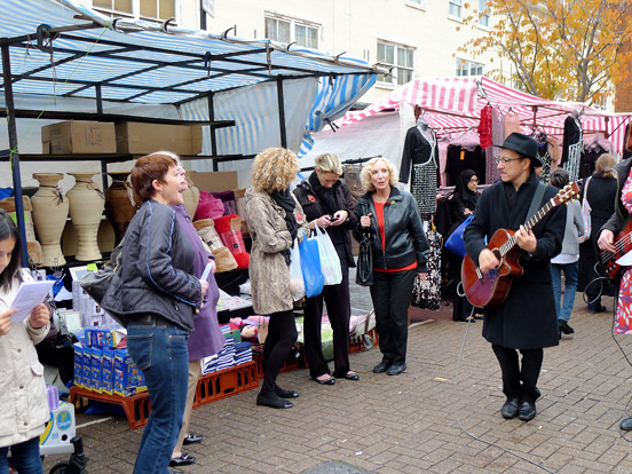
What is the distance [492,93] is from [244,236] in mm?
3726

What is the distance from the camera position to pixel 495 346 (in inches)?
175

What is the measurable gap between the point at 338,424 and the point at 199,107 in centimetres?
502

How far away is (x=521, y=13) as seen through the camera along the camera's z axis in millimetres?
16997

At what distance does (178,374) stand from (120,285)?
0.52 meters

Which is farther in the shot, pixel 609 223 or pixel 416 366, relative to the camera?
pixel 416 366

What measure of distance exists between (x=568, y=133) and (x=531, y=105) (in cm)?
96

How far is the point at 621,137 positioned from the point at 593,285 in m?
7.14

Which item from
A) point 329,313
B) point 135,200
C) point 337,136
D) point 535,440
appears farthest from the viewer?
point 337,136

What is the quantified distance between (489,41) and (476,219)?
48.0ft

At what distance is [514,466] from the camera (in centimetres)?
375

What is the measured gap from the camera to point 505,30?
1850 centimetres

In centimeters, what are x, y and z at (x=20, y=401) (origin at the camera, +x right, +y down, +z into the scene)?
(-127, 70, 273)

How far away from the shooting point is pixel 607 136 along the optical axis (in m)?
12.7

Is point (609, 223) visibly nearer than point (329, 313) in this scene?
Yes

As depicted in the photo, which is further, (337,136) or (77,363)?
(337,136)

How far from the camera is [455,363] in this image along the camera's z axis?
19.7 ft

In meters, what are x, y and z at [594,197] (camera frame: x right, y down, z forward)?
(3.52, -0.50, 8.14)

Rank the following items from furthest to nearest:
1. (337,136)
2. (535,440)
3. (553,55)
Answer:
(553,55) > (337,136) > (535,440)

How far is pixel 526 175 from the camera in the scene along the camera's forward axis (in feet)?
14.2

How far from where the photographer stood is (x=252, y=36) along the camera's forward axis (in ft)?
41.4

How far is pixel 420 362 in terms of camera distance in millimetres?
6120

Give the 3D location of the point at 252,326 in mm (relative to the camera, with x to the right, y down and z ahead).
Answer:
(-564, 797, 5682)
